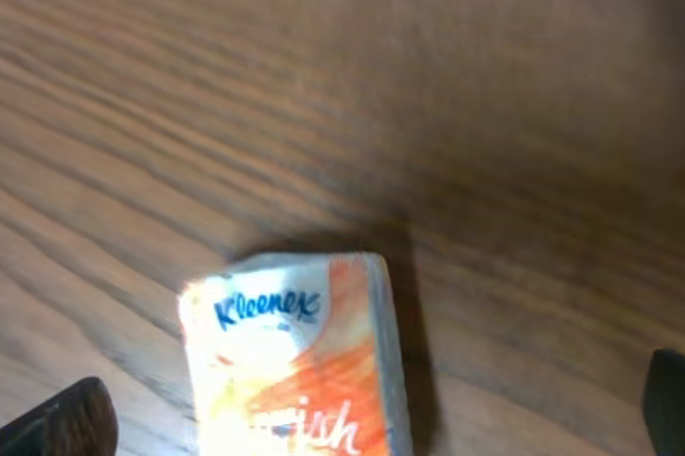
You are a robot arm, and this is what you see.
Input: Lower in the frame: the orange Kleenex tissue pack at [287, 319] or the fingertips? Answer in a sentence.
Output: The fingertips are lower in the frame.
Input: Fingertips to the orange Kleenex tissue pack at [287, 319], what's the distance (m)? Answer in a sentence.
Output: It's 0.048 m.
